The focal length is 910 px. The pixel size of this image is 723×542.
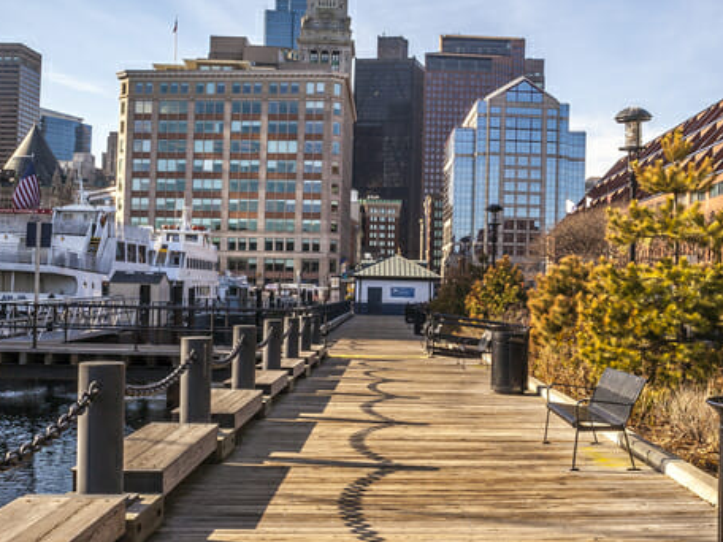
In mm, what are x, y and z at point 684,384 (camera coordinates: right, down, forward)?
(4937, 1735, 13479)

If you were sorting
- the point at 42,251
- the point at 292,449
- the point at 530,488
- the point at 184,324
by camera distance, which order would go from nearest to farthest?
the point at 530,488 → the point at 292,449 → the point at 184,324 → the point at 42,251

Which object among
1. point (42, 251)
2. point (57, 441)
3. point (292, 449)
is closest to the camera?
point (292, 449)

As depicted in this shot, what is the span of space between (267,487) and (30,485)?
1045 cm

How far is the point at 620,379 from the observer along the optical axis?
9.40m

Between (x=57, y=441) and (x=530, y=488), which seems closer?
(x=530, y=488)

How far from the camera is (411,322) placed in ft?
151

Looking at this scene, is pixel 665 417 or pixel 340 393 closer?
pixel 665 417

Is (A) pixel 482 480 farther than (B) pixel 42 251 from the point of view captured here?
No

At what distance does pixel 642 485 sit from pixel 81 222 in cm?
4935

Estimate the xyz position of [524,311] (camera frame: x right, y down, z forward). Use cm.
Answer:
(641, 159, 3514)

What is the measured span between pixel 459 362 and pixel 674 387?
1090 centimetres

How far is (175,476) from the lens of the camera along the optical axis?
746 cm

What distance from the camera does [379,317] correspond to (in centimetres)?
6221

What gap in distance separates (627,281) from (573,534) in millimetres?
7595

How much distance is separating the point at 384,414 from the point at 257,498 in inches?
219

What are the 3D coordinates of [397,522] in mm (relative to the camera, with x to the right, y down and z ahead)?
(292, 1978, 7132)

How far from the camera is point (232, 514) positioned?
7.40m

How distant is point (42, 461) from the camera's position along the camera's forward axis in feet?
65.5

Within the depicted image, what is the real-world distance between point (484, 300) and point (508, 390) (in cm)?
1941

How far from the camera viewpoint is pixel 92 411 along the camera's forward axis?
6445 mm

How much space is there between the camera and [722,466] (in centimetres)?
447

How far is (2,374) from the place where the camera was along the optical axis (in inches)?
1068
